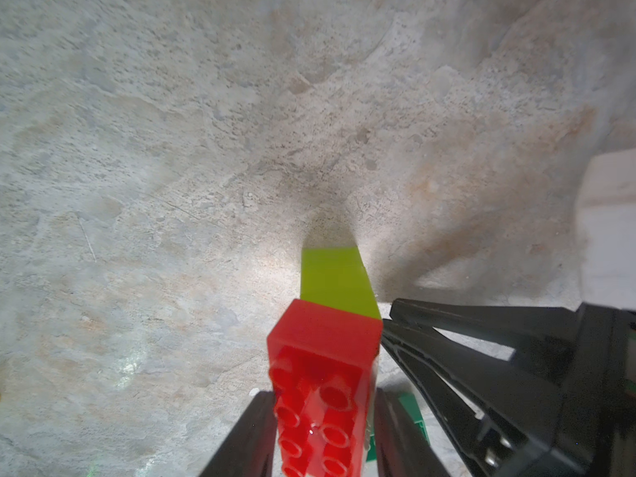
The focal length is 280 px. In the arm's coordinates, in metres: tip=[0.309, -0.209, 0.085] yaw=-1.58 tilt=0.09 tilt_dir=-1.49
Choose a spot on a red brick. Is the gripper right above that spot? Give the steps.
Red brick: at (324, 370)
Going straight down, the gripper lands at: (327, 401)
Error right in the image ≈ -0.001 m
Error up in the image ≈ 0.023 m
Image right, in the arm's axes = (cos(yaw), sin(yaw)) = (cos(-1.58), sin(-1.58)) = (-0.009, -1.000)
Image up, in the arm's axes = (-sin(yaw), cos(yaw)) = (1.000, -0.009)
Move = error right * image right + error up * image up = -0.001 * (-0.009, -1.000) + 0.023 * (1.000, -0.009) = (0.023, 0.001) m
New position = tip + move = (0.309, -0.209) + (0.023, 0.001) = (0.332, -0.208) m
Length of the move = sqrt(0.023^2 + 0.001^2) = 0.023 m
Lined up (within 0.02 m)? 0.023 >= 0.02, so no
